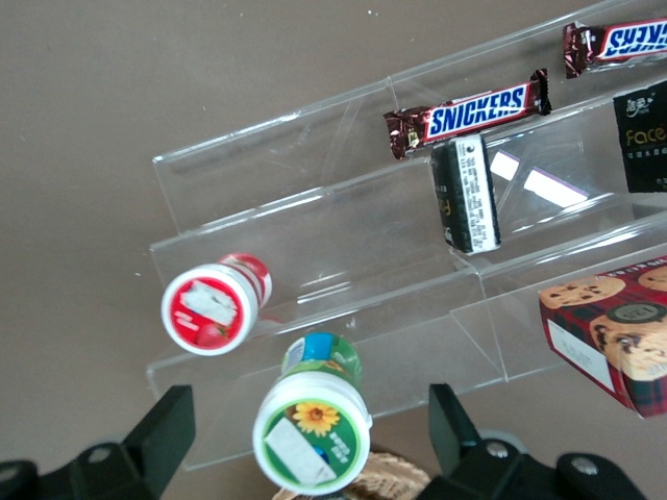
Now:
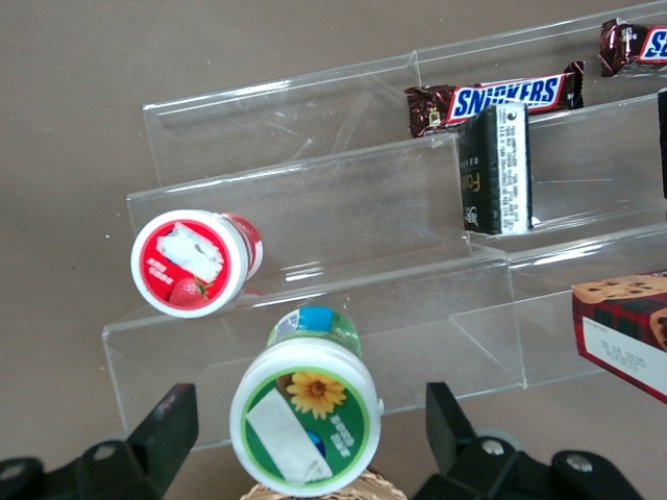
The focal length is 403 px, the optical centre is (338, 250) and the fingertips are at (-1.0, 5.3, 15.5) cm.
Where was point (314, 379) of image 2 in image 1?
[313, 407]
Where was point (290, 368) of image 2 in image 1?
[294, 400]
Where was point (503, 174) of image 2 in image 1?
[469, 200]
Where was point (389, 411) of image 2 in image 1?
[391, 412]
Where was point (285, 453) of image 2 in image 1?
[298, 464]
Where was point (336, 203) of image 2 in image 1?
[330, 232]
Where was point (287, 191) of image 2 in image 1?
[285, 226]
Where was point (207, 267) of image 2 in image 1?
[224, 313]
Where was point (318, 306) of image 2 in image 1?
[321, 332]
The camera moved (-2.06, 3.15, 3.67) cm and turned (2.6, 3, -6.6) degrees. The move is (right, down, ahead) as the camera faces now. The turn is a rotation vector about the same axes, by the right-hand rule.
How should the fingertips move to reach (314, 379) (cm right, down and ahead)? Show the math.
Same point in image 1: (313, 407)
Lens distortion: small
With the camera's turn undone = (313, 407) rotated by (-2.6, -3, 6.6) degrees = (272, 424)
Shift in y = 424 - 379 = 45 px
Pixels from centre = 424 - 250 = 174 px
Depth = (focal length × move down - pixels from centre × move ahead) / shift = (403 × 3.15 - 174 × 3.67) / 45 = (1269.45 - 638.58) / 45 = 630.87 / 45 = 14.0 cm
Right of the camera = (x - centre x) × depth / focal length = (314 - 338) × 14.0 / 403 = -0.8 cm
Down from the camera = (y - centre y) × depth / focal length = (379 - 250) × 14.0 / 403 = 4.5 cm
Offset = (right, down, depth) - fingertips = (-0.8, 4.5, 14.0) - (-1.0, 5.3, 15.5) = (0.2, -0.8, -1.5) cm
Would closing now pinch that exact spot? maybe
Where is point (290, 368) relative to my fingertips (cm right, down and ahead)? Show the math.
Same point in image 1: (294, 400)
Lens distortion: small
With the camera's turn undone = (294, 400) rotated by (-2.6, -3, 6.6) degrees = (253, 415)
Shift in y = 415 - 368 = 47 px
Pixels from centre = 415 - 250 = 165 px
Depth = (focal length × move down - pixels from centre × move ahead) / shift = (403 × 3.15 - 165 × 3.67) / 47 = (1269.45 - 605.55) / 47 = 663.9 / 47 = 14.1 cm
Right of the camera = (x - centre x) × depth / focal length = (290 - 338) × 14.1 / 403 = -1.7 cm
Down from the camera = (y - centre y) × depth / focal length = (368 - 250) × 14.1 / 403 = 4.1 cm
Offset = (right, down, depth) - fingertips = (-1.7, 4.1, 14.1) - (-1.0, 5.3, 15.5) = (-0.7, -1.2, -1.4) cm
Would closing now pinch that exact spot? maybe
